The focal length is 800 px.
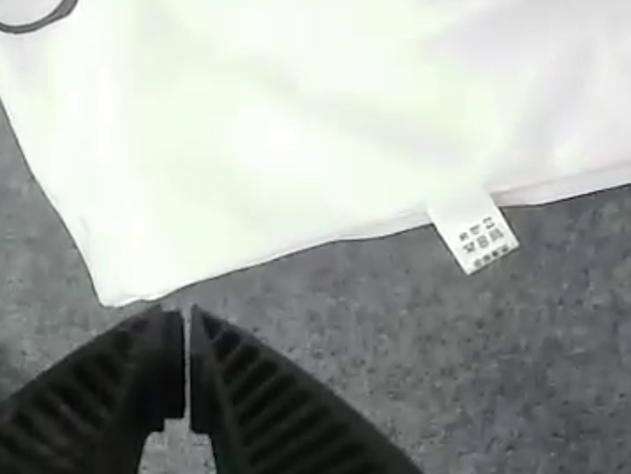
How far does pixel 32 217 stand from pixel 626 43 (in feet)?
0.505

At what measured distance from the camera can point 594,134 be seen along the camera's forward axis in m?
0.188

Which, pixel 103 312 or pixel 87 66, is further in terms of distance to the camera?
pixel 103 312

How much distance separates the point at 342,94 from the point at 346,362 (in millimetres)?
82

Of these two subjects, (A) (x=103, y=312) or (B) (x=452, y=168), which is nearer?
(B) (x=452, y=168)

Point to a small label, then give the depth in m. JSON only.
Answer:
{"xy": [480, 235], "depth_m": 0.187}

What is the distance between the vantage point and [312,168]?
0.630 ft

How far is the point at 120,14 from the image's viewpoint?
189 millimetres

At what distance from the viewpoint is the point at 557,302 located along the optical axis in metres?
0.235

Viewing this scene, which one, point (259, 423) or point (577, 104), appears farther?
point (577, 104)

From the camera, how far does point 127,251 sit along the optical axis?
193 mm

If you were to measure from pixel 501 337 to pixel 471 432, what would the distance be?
31 mm

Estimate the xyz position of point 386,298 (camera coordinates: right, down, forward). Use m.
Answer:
(0.020, 0.017, 0.230)

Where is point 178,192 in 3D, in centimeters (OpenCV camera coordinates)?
(-3.3, -1.1, 19.2)

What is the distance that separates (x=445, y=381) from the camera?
0.240 metres

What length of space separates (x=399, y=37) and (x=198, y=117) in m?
0.051

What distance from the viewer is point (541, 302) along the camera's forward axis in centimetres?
23.5

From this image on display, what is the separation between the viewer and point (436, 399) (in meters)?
0.241
